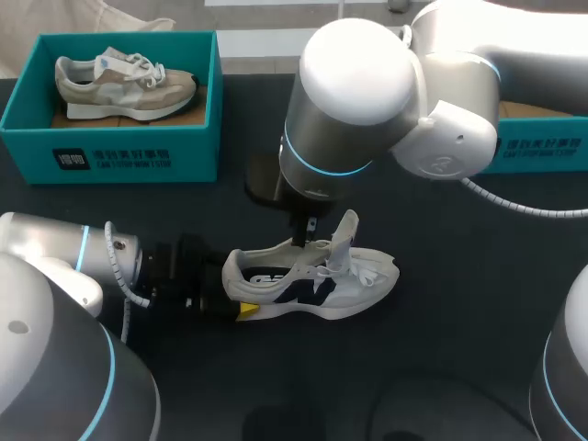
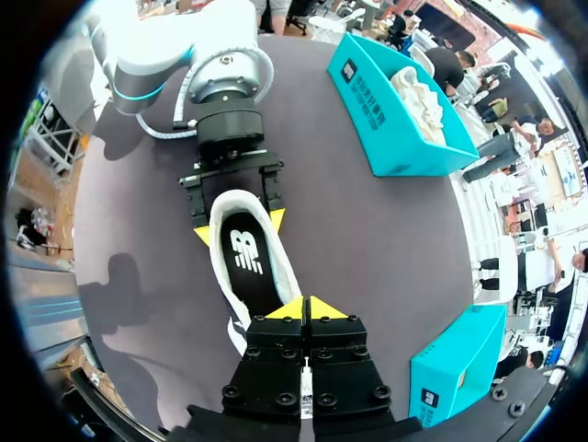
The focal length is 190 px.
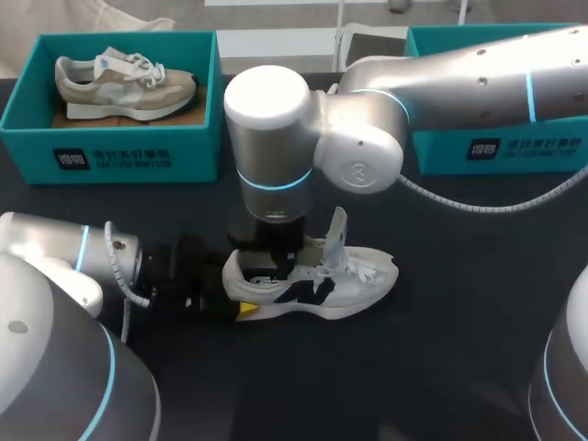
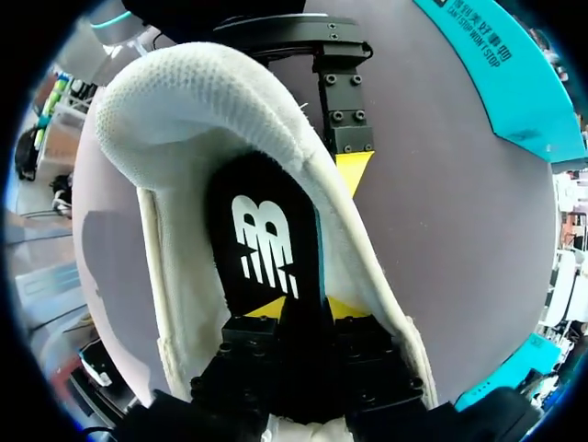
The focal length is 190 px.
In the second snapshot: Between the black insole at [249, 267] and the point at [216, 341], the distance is 13.3 centimetres.
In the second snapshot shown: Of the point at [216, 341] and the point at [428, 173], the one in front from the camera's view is the point at [216, 341].
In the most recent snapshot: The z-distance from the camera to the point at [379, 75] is 13.0 centimetres.
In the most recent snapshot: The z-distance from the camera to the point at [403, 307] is 14.0 centimetres.
